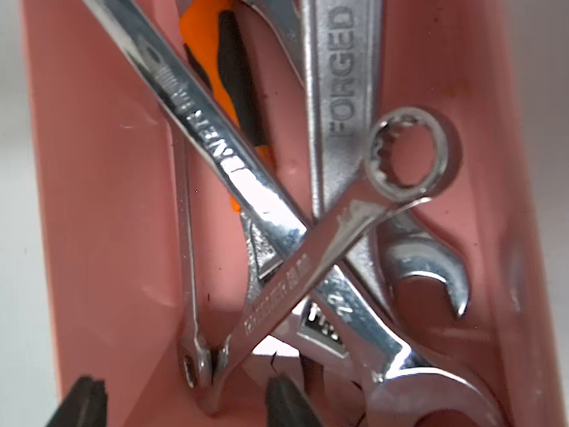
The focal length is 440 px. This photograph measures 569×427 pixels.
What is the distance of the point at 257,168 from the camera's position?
0.158 meters

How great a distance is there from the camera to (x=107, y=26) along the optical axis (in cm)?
14.6

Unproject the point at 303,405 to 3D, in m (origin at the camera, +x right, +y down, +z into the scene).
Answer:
(0.002, 0.033, 0.089)

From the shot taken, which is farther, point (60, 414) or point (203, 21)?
point (203, 21)

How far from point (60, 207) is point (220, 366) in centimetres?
10.1

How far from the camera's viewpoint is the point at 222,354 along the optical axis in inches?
8.32

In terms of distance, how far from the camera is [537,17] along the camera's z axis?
17.6 centimetres

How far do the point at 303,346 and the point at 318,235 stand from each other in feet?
0.218

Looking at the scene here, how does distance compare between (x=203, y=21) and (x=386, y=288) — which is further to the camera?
(x=203, y=21)

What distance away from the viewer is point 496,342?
7.43 inches

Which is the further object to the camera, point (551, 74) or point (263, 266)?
point (263, 266)

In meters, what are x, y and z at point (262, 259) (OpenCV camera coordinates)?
(-0.012, 0.018, 0.204)

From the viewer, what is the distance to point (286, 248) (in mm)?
164

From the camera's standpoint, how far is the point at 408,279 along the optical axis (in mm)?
194

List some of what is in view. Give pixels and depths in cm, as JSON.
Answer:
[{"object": "topmost small wrench", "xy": [323, 264], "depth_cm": 14.8}]

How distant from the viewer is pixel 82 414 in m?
0.082

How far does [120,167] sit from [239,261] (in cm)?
7.4

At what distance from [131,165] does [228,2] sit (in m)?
0.089
